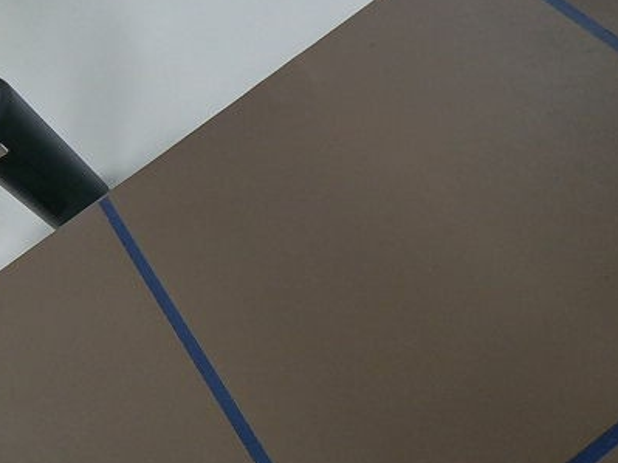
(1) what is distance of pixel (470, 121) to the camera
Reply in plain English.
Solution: Somewhere near 56.7 cm.
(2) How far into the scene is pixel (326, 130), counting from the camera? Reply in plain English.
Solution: About 59.9 cm.
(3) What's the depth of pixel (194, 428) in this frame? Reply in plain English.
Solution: Depth: 51.0 cm.
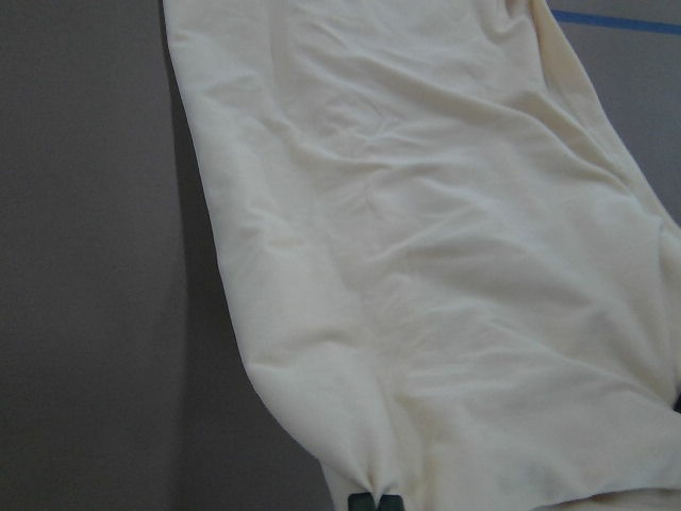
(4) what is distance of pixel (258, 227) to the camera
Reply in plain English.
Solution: Somewhere near 24.2 cm.
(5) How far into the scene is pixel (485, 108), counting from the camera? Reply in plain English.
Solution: About 31.8 cm.
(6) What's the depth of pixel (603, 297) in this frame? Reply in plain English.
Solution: Depth: 27.7 cm.
